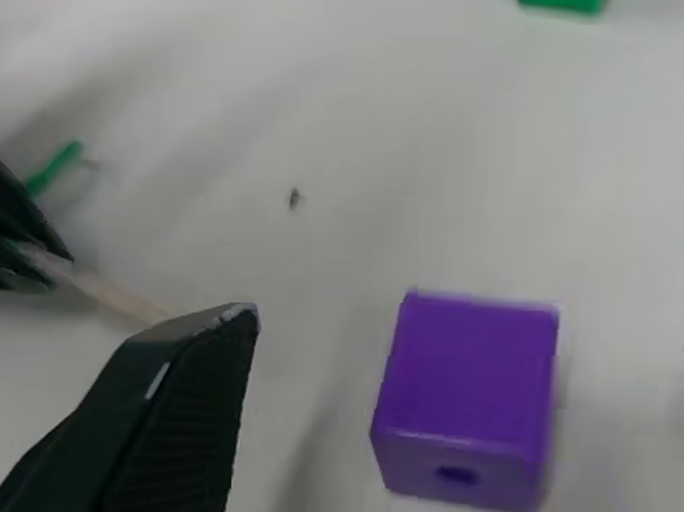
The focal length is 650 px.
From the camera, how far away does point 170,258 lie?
0.166 m

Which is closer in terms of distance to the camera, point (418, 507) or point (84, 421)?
point (84, 421)

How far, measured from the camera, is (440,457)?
0.340 feet

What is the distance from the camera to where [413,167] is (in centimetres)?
17.7

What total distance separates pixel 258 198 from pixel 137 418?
0.381ft

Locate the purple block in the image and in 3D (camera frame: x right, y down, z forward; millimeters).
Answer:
(465, 398), at (20, 23, 102)

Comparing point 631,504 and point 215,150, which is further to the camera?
point 215,150

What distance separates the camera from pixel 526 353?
0.343 ft

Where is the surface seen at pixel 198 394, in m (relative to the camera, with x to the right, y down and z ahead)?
(-0.017, 0.017, 0.079)

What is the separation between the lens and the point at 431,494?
117 millimetres

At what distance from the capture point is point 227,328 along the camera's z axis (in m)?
0.093

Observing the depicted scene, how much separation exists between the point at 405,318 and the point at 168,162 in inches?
4.18

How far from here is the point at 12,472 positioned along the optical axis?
2.59 inches

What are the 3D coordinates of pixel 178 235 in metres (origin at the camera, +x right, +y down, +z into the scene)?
(-0.041, -0.005, 0.172)

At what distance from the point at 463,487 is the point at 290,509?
1.33 inches

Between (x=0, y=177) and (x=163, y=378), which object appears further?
(x=0, y=177)

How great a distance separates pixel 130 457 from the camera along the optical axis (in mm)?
63

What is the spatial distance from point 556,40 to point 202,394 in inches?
6.87
